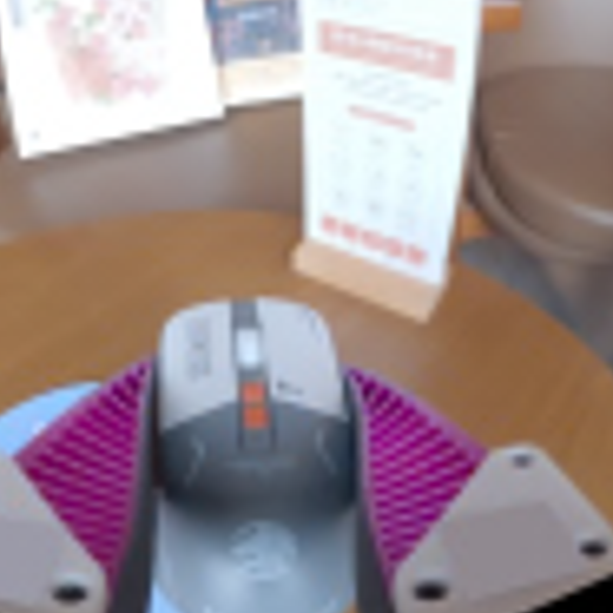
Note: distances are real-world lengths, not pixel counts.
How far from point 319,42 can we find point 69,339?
0.253 meters

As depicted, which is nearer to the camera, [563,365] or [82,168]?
[563,365]

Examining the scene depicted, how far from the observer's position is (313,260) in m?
0.412

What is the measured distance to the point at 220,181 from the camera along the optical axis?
65.6 centimetres

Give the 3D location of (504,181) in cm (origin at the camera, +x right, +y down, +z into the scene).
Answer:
(25.5, -14.8, 69.8)

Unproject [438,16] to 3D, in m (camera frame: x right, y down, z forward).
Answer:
(0.070, -0.141, 0.259)

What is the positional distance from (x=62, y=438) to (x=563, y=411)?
304 millimetres

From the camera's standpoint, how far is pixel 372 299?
1.314ft

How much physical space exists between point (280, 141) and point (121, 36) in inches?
10.29

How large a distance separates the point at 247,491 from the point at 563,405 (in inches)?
10.79

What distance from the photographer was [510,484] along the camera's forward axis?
101 mm

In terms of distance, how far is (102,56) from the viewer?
68.0 centimetres

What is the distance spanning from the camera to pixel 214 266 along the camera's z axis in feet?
1.393

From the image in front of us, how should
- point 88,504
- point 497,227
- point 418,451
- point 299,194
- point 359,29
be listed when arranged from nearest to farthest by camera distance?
1. point 88,504
2. point 418,451
3. point 359,29
4. point 299,194
5. point 497,227

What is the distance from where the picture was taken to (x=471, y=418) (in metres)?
0.333

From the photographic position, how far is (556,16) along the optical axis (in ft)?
2.777

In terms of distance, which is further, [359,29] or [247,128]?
[247,128]

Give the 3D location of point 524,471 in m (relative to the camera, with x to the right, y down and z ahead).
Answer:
(0.042, 0.035, 0.105)

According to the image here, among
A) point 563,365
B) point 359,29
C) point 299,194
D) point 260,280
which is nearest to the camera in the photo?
point 359,29

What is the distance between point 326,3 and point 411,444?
254 mm

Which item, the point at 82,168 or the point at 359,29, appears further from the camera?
the point at 82,168

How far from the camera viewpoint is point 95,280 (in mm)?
412

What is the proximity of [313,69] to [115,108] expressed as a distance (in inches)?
18.75
